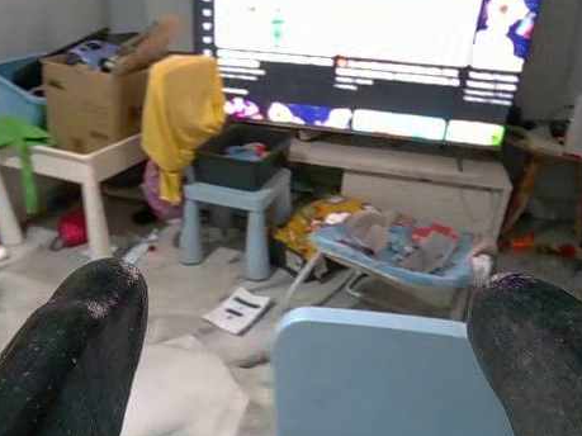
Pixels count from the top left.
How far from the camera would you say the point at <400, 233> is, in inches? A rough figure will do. 64 inches
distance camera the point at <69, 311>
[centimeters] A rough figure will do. 7 centimeters
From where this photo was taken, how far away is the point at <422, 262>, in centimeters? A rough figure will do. 156 centimeters
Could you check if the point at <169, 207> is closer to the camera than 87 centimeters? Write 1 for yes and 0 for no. 0
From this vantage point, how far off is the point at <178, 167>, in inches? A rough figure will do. 63 inches
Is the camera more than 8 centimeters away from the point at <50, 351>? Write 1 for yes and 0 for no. 0
